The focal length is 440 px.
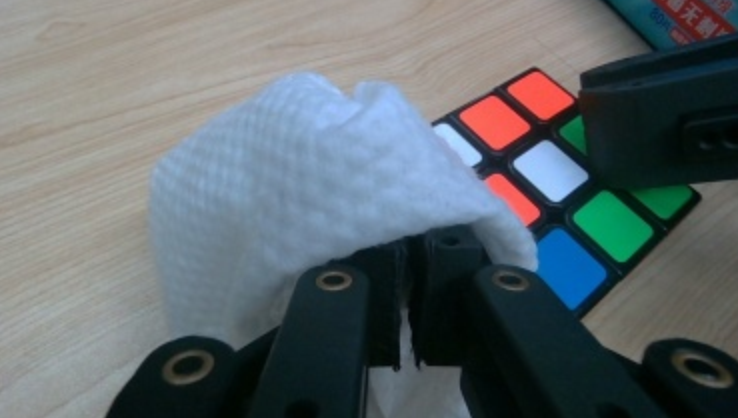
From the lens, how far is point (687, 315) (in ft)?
0.50

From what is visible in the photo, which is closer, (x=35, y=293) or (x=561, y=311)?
(x=561, y=311)

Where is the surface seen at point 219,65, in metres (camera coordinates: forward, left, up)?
(0.193, 0.068, 0.065)

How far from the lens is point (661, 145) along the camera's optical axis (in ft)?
0.30

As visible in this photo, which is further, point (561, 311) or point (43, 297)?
point (43, 297)

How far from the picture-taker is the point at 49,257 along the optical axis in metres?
0.14

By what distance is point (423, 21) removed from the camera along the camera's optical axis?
0.22 m

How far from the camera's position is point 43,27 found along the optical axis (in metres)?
0.19

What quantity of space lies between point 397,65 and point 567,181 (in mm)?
120

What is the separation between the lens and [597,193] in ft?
0.35

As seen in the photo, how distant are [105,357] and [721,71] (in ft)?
0.55

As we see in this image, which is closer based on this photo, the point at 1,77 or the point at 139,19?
the point at 1,77

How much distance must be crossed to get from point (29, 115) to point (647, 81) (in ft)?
0.69

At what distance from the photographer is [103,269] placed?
0.14 meters

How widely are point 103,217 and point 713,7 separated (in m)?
0.27

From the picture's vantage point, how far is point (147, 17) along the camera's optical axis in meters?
0.20

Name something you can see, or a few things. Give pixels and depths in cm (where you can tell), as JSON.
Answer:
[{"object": "white textured wipe", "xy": [303, 177]}, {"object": "cube", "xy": [551, 173], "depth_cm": 10.7}]

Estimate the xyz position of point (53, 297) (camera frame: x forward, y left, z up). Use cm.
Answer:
(13.3, 9.9, -2.8)
